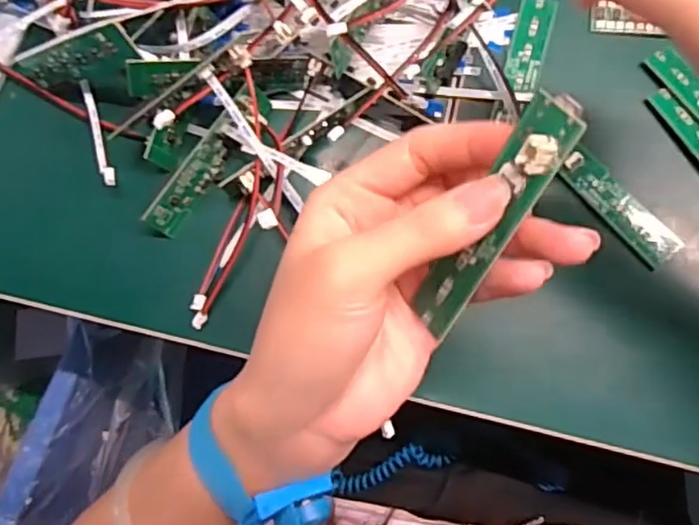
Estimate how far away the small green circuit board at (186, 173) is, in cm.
30.1
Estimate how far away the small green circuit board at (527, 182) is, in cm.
17.9
